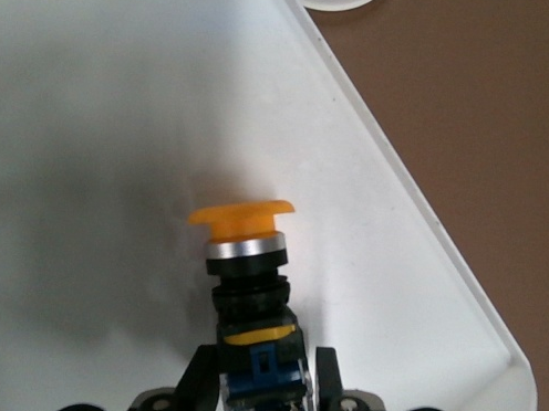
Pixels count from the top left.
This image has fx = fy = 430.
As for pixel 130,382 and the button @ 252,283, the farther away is pixel 130,382.
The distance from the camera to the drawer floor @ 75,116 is 16.8 centimetres.
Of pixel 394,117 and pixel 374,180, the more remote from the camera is pixel 394,117.
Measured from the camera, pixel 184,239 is 17.3 centimetres away.
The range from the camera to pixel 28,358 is 16.4 centimetres.
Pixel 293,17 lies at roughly 18.1 centimetres from the camera.
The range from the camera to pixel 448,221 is 39.8 centimetres.
